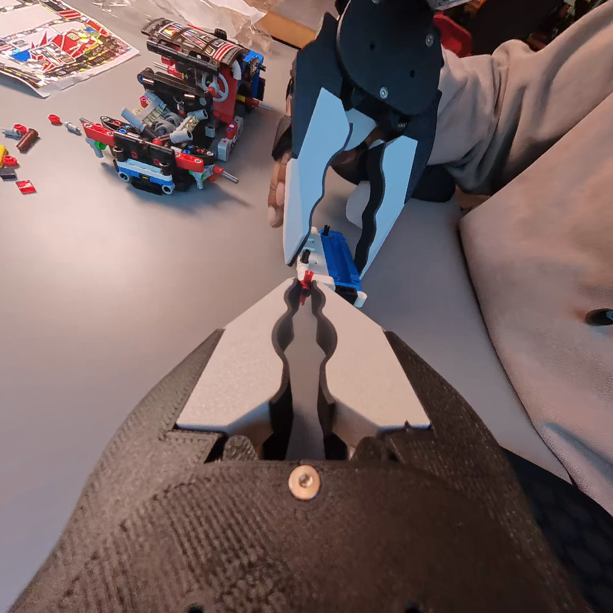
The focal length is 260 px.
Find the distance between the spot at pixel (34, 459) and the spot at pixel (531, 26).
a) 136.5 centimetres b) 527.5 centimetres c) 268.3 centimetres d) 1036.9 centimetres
a)
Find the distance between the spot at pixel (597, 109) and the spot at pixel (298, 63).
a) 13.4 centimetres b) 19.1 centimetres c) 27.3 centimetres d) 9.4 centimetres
c)
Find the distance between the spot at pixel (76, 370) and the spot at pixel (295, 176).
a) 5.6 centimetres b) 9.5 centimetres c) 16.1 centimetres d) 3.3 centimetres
c)
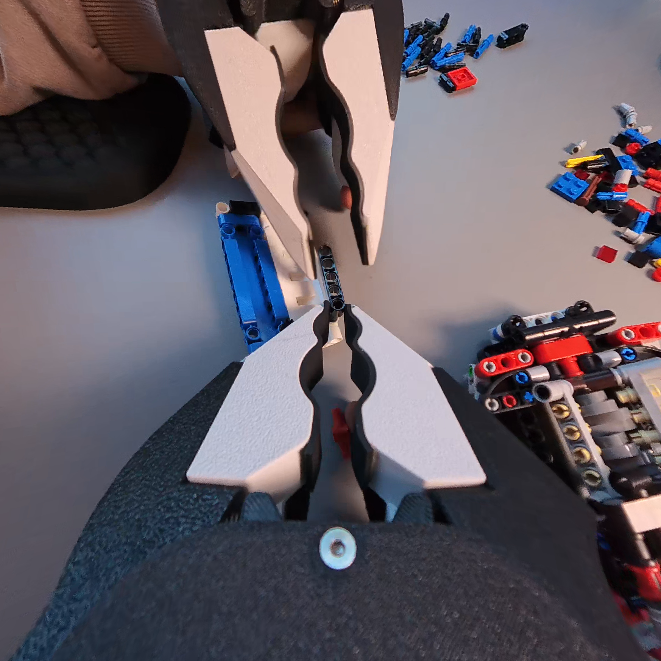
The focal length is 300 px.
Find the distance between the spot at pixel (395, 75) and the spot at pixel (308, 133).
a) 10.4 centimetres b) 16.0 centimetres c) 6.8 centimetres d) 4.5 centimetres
a)
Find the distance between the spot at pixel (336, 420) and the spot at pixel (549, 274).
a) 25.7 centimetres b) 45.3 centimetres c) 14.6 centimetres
c)
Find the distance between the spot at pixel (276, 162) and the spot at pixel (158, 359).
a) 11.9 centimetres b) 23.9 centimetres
a)
